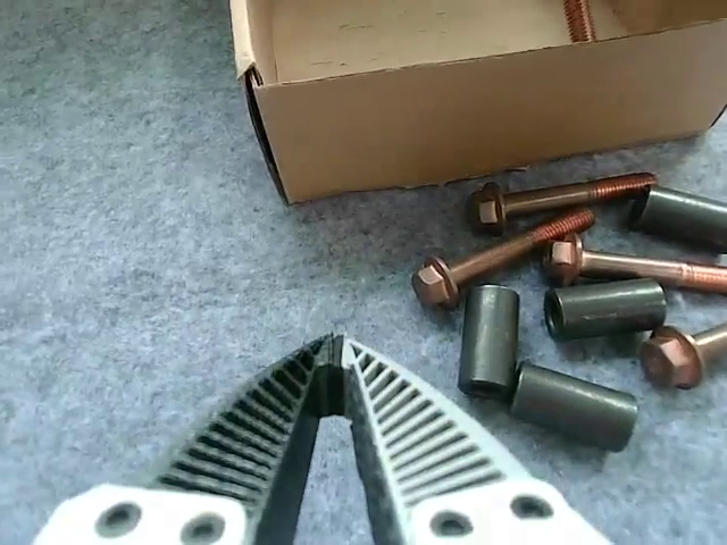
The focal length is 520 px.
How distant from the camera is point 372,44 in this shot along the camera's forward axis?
0.24 m

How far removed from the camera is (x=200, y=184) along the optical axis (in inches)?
8.27

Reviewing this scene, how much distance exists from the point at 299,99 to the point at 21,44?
0.20 meters

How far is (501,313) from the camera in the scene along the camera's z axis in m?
0.16

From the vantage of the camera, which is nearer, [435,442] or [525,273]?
[435,442]

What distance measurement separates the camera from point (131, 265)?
192mm

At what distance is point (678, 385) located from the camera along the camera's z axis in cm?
15.4

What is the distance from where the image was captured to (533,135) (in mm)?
184

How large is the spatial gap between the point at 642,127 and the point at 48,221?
232 mm

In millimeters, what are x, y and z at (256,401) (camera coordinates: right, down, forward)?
(-19, 27, 101)

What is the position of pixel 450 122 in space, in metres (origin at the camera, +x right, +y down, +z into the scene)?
(0.031, -0.047, 0.167)

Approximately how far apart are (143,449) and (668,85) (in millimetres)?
209

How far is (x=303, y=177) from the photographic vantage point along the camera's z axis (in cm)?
18.0

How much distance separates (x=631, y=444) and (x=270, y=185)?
0.15 meters

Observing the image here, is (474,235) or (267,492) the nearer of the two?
(267,492)

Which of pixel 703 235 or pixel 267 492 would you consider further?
pixel 703 235

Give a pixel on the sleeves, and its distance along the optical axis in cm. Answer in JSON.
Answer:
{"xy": [490, 340], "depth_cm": 15.5}

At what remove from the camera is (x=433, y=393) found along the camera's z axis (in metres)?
0.10
